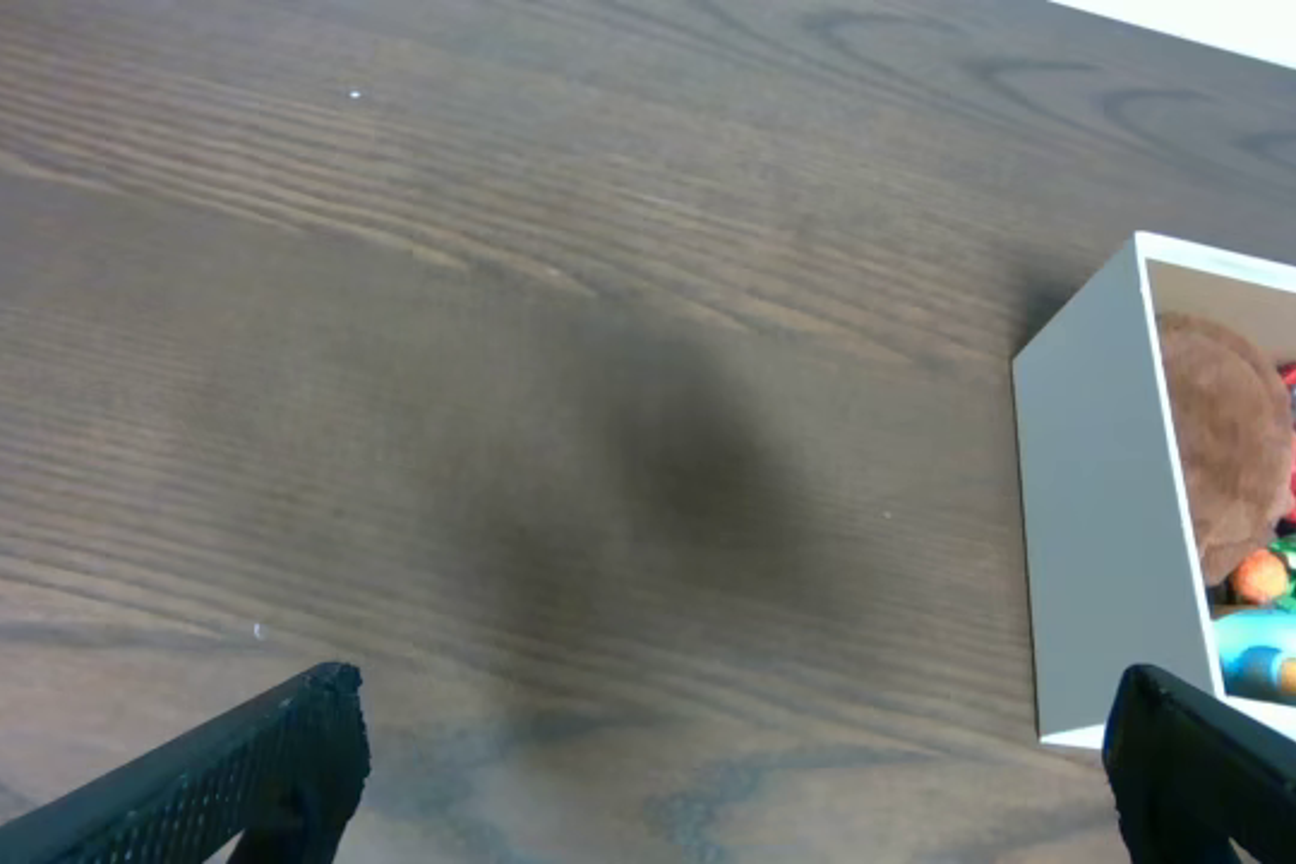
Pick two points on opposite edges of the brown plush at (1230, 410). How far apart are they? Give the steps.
Real size ≈ 9.3 cm
Opposite edges: (1215, 325), (1256, 549)
Apparent size = √((1256 − 1215)² + (549 − 325)²) = 228 px
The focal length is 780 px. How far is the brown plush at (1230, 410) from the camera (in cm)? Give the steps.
Distance = focal length × real size ÷ apparent size = 780 × 9.3 ÷ 228 = 31.8 cm
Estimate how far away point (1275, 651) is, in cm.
28.8
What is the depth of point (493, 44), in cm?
43.5
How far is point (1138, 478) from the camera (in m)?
0.28
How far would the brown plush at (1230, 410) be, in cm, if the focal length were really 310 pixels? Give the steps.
Distance = focal length × real size ÷ apparent size = 310 × 9.3 ÷ 228 = 12.6 cm
